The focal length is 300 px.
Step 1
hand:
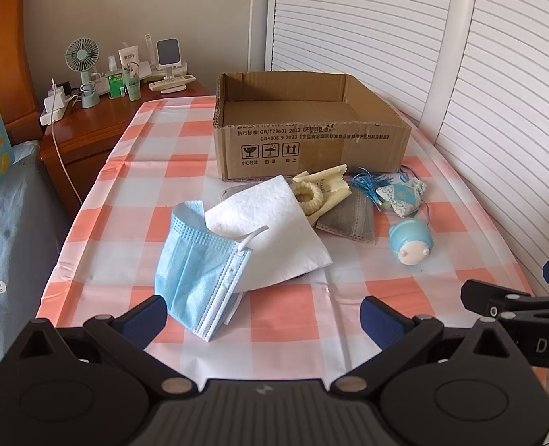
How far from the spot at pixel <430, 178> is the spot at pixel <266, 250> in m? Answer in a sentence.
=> The distance of the spot at pixel <266, 250> from the spot at pixel <430, 178> is about 0.293 m.
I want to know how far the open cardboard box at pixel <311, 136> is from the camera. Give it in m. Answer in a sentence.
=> The depth of the open cardboard box at pixel <311, 136> is 0.337 m.
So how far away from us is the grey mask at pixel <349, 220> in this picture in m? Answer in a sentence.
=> The distance between the lens and the grey mask at pixel <349, 220> is 0.315 m.
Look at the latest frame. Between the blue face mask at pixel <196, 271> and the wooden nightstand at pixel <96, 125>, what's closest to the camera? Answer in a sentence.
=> Looking at the blue face mask at pixel <196, 271> and the wooden nightstand at pixel <96, 125>, what sits nearer the lens is the blue face mask.
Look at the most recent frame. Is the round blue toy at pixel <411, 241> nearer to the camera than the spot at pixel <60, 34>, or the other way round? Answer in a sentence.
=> The nearer to the camera, of the spot at pixel <60, 34> and the round blue toy at pixel <411, 241>, is the round blue toy at pixel <411, 241>.
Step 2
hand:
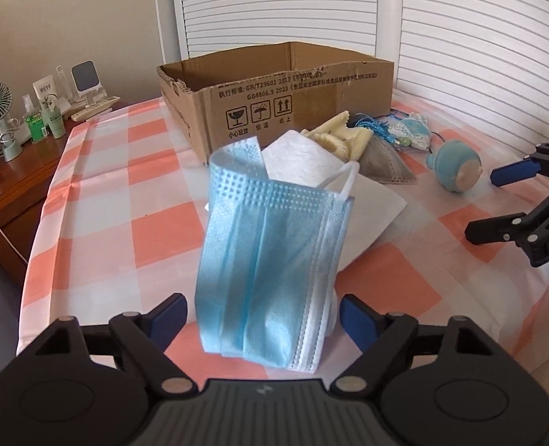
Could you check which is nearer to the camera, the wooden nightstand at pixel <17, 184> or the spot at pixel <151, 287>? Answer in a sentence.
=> Checking the wooden nightstand at pixel <17, 184> against the spot at pixel <151, 287>, the one with less depth is the spot at pixel <151, 287>.
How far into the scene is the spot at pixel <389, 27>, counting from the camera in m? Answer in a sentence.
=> Looking through the camera, the spot at pixel <389, 27> is about 0.442 m away.
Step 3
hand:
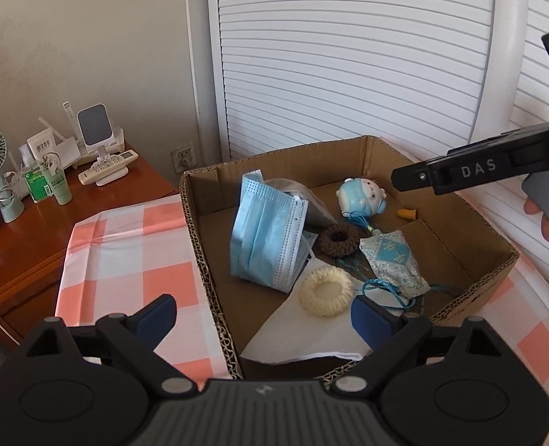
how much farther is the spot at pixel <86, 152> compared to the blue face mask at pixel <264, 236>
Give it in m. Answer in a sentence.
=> Measured from the camera, the spot at pixel <86, 152> sits behind the blue face mask at pixel <264, 236> by 0.340 m.
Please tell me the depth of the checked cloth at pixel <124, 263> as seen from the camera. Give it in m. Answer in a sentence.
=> The checked cloth at pixel <124, 263> appears at a camera distance of 0.298 m.
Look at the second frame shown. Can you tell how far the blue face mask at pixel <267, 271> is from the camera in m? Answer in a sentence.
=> Looking through the camera, the blue face mask at pixel <267, 271> is about 0.118 m away.
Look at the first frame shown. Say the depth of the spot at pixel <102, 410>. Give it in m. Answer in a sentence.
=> In camera coordinates, the spot at pixel <102, 410> has a depth of 0.044 m.
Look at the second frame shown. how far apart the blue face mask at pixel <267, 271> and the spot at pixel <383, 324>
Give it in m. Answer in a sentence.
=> The distance of the blue face mask at pixel <267, 271> from the spot at pixel <383, 324> is about 0.050 m.
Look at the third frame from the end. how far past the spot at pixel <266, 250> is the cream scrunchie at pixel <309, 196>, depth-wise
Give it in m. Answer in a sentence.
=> The depth of the cream scrunchie at pixel <309, 196> exceeds that of the spot at pixel <266, 250> by 0.058 m.
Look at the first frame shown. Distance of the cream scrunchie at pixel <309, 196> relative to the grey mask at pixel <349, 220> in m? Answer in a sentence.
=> The estimated distance from the cream scrunchie at pixel <309, 196> to the grey mask at pixel <349, 220> is 0.051 m.
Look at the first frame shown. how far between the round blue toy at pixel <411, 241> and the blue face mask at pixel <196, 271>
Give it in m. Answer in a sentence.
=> The 3D distance between the round blue toy at pixel <411, 241> and the blue face mask at pixel <196, 271> comes to 0.198 m.
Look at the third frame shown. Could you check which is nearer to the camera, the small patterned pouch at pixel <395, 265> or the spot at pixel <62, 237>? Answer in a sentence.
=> For the small patterned pouch at pixel <395, 265> versus the spot at pixel <62, 237>, closer to the camera is the small patterned pouch at pixel <395, 265>.
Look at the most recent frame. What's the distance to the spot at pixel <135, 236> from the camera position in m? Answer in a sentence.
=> The spot at pixel <135, 236> is at a depth of 0.331 m.
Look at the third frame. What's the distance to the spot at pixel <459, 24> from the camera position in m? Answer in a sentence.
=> The photo places the spot at pixel <459, 24> at a depth of 0.307 m.
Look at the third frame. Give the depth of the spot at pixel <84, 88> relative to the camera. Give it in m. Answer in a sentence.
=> The distance between the lens and the spot at pixel <84, 88> is 0.612 m.
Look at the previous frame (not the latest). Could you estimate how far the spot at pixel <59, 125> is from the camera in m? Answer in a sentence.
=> Looking through the camera, the spot at pixel <59, 125> is about 0.530 m away.
